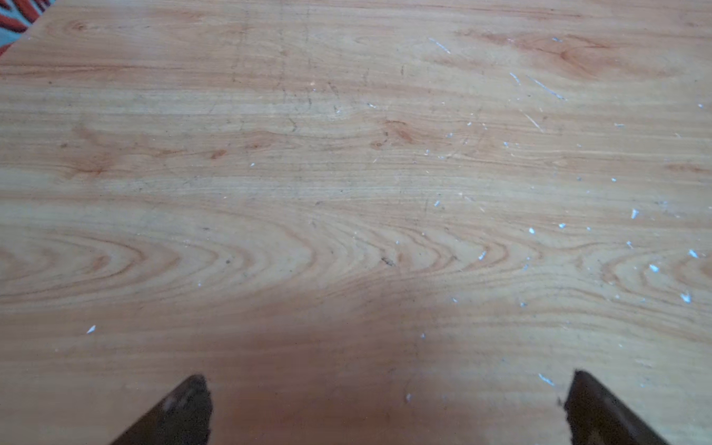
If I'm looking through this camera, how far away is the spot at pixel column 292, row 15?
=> 29.8 centimetres
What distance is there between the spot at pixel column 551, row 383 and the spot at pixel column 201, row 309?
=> 16.0 centimetres
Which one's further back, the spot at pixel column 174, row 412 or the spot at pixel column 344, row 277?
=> the spot at pixel column 344, row 277
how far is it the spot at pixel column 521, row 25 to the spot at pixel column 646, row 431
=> 30.9 centimetres
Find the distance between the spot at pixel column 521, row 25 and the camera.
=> 28.8 centimetres
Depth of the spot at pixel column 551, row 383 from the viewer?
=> 15.4 centimetres
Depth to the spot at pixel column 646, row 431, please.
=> 7.1 centimetres
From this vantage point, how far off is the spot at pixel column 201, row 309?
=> 17.5 centimetres
